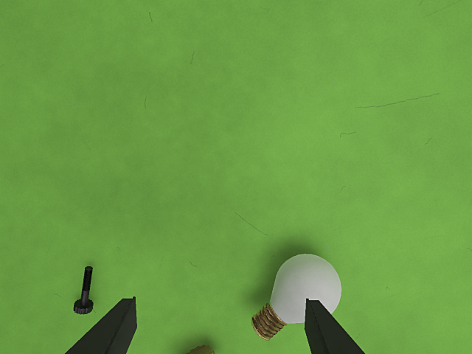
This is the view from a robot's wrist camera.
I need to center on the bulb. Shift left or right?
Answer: right
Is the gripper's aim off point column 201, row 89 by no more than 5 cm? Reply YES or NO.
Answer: NO
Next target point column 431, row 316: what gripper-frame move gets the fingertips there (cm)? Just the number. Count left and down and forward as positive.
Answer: -10.9, 3.5, 5.1
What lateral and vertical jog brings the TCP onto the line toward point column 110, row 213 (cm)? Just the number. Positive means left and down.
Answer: 5.9, -2.0
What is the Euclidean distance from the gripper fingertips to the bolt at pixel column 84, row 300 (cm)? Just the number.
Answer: 9.2
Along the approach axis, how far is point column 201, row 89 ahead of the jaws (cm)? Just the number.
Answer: 5.6
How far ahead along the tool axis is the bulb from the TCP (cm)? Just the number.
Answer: 2.5
